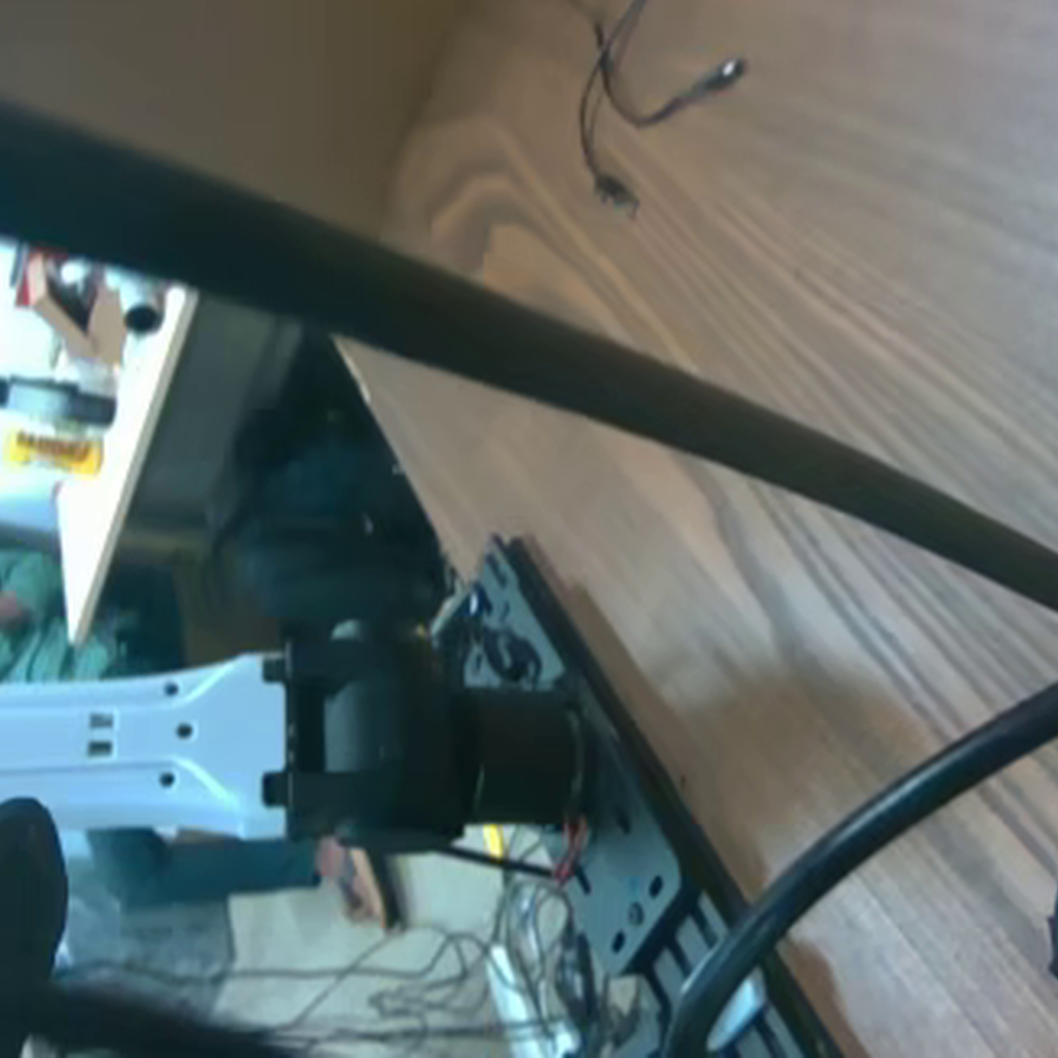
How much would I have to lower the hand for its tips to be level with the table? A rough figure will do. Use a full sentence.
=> The tool tip's height over the table is 10 inches.
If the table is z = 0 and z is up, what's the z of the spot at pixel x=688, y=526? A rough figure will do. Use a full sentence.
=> Measured up from the table, the spot at pixel x=688, y=526 is at 0 inches.
